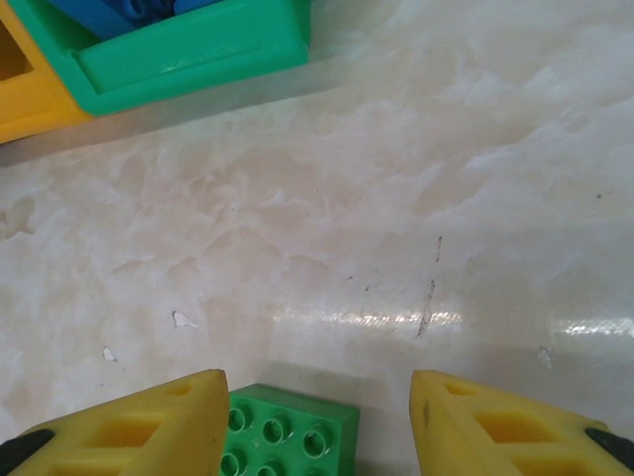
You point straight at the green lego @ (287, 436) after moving 1.1 cm to the left and 4.9 cm down.
